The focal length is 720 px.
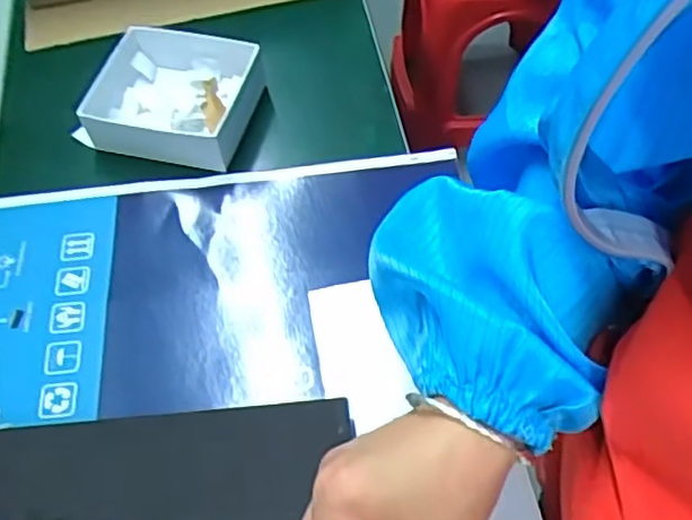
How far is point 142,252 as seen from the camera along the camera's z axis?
47.2cm

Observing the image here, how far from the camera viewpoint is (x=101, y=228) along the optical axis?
0.477 metres

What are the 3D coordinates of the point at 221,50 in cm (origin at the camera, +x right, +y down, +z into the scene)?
(-9.0, -15.3, 52.1)

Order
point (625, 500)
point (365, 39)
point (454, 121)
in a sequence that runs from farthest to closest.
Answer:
1. point (454, 121)
2. point (365, 39)
3. point (625, 500)

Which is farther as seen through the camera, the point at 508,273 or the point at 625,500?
the point at 508,273

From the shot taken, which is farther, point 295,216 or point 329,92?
point 329,92

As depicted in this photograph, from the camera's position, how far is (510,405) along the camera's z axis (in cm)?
26.8

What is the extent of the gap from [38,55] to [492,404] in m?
0.474

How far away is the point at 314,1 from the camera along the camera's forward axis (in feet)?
1.928

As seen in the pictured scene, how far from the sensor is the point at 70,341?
436 mm

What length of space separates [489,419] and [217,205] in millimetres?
275

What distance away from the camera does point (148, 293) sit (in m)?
0.456

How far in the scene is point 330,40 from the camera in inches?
22.35

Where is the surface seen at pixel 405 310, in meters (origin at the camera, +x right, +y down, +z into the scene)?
(0.027, 0.023, 0.325)

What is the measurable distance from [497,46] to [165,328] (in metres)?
1.206

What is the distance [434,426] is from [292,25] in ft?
1.309

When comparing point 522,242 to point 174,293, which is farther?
point 174,293

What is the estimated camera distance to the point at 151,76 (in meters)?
0.545

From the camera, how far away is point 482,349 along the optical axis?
267 mm

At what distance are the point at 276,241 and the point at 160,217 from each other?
0.267ft

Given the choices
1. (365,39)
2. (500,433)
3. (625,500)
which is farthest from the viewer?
(365,39)

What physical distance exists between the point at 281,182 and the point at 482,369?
262 mm

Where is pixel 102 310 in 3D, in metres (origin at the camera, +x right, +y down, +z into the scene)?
(-0.153, 0.031, 0.448)
